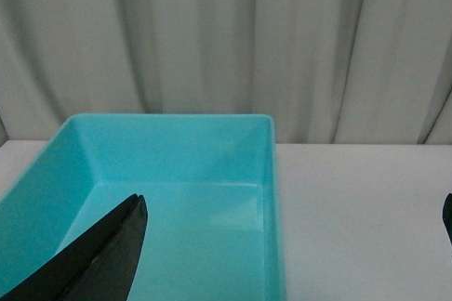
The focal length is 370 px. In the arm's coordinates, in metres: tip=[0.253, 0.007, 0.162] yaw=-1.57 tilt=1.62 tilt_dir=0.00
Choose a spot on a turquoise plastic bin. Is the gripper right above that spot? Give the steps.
Turquoise plastic bin: at (210, 276)
Going straight down, the gripper lands: below the picture
Gap right in the picture ≈ -0.048 m
Gap up in the picture ≈ 0.179 m
Picture right, in the arm's axes = (cos(yaw), sin(yaw)) = (cos(-1.57), sin(-1.57)) = (0.001, -1.000)
Picture up, in the arm's axes = (-sin(yaw), cos(yaw)) = (1.000, 0.001)
Move = gap right × picture right + gap up × picture up = -0.048 × (0.001, -1.000) + 0.179 × (1.000, 0.001) = (0.179, 0.048) m
Target = tip + move = (0.253, 0.007) + (0.179, 0.048) = (0.432, 0.055) m
Length of the move = √(0.179² + 0.048²) = 0.185 m
Lined up (within 0.02 m)? 0.185 ≥ 0.02, so no
